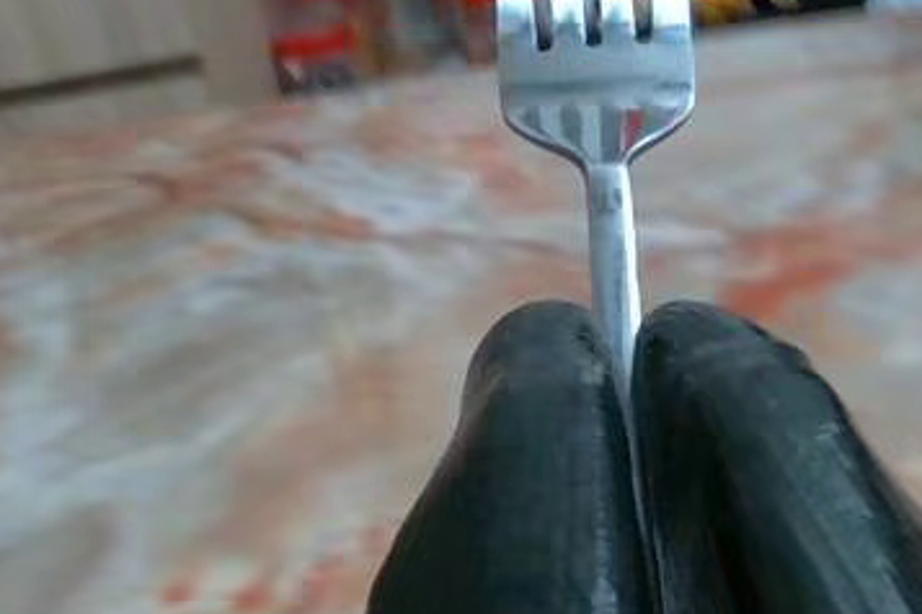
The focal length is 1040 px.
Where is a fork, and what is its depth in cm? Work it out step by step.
Position in the image: (597, 96)
Edge pixels: (502, 92), (693, 85)
Apparent size = √((693 − 502)² + (92 − 85)²) = 191 px
Physical size ≈ 2.2 cm
Depth = focal length × physical size / apparent size = 1040 × 2.2 / 191 = 12.0 cm
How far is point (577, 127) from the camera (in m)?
0.120
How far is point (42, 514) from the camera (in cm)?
35.5
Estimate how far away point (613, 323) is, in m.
0.098
